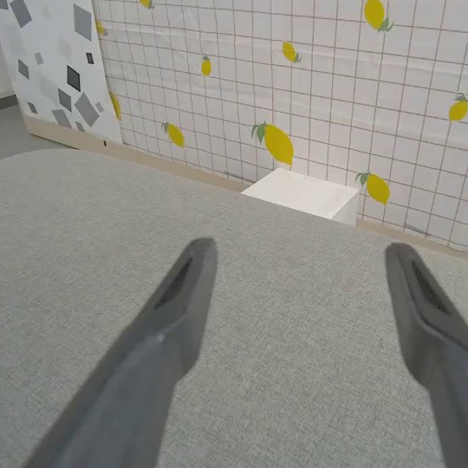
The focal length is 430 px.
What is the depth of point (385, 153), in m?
0.899
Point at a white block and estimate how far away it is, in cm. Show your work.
Position in the image: (314, 196)
Opposite edges: (258, 181), (357, 207)
Apparent size = √((357 − 258)² + (207 − 181)²) = 102 px
Real size ≈ 23.8 cm
Depth = focal length × real size / apparent size = 430 × 23.8 / 102 = 100.3 cm
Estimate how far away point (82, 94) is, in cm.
133.7
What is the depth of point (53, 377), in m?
0.265
